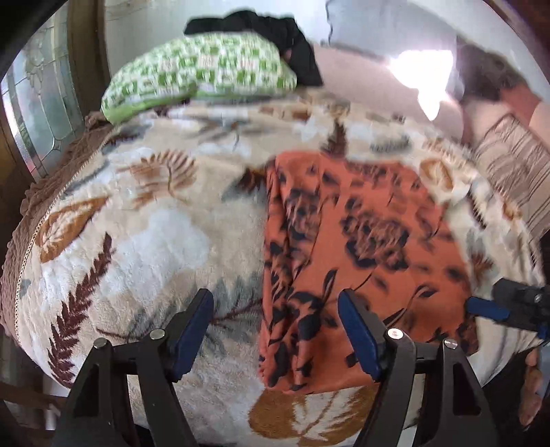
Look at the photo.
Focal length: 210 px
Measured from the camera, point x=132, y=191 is 10 in away.
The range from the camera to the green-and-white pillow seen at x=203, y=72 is 14 in.
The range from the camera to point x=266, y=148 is 13 in.
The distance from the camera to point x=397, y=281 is 6 in.
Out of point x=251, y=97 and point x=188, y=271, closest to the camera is point x=188, y=271.
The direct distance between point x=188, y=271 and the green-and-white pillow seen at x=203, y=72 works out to 17 in.
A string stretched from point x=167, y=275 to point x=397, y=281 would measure 8 in.
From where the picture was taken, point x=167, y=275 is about 7 in away.
